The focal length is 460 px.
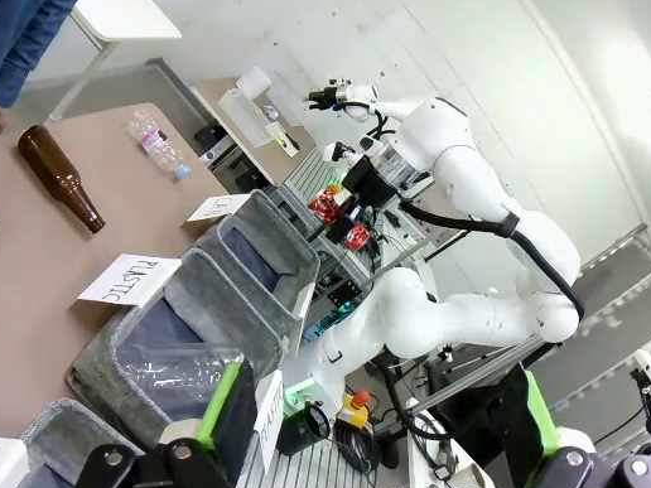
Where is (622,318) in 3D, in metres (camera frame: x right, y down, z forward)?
(2.386, 0.576, 3.109)

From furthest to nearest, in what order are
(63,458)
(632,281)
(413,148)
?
(632,281)
(413,148)
(63,458)

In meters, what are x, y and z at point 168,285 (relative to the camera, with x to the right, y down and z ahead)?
(-0.245, 0.063, 0.685)

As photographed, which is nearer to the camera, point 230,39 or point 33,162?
point 33,162

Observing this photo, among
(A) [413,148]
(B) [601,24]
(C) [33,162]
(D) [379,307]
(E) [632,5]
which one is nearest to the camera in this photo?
(C) [33,162]

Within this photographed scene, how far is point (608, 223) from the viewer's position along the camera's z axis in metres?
3.644

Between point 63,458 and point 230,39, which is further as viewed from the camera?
point 230,39

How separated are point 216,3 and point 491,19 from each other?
2182 mm

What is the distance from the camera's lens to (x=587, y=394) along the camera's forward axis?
2.842 metres

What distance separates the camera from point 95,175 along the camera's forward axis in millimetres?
714

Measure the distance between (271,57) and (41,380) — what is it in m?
3.420

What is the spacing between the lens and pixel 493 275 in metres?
3.757

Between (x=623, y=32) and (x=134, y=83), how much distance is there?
3.216 metres

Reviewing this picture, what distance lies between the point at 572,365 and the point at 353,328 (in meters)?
2.972

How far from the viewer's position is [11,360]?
412 mm

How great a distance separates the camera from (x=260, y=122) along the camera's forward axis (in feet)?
6.801

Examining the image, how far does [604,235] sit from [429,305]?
11.938ft

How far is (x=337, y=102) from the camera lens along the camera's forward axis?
2095 millimetres

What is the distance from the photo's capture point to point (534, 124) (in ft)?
11.194

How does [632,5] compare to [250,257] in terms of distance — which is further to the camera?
[632,5]

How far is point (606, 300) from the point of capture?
3383 mm

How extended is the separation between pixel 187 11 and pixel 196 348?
348.2 centimetres

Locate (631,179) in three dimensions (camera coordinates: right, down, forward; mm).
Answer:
(2638, -593, 3328)
